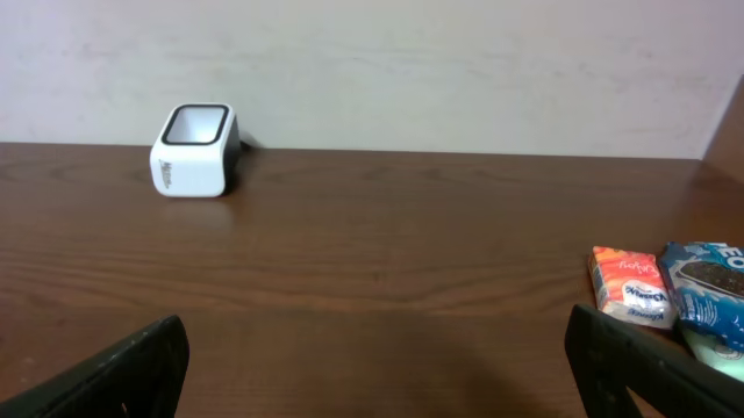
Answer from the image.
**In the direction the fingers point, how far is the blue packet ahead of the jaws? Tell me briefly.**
Approximately 18.3 cm.

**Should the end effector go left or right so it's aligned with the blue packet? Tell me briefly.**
Right.

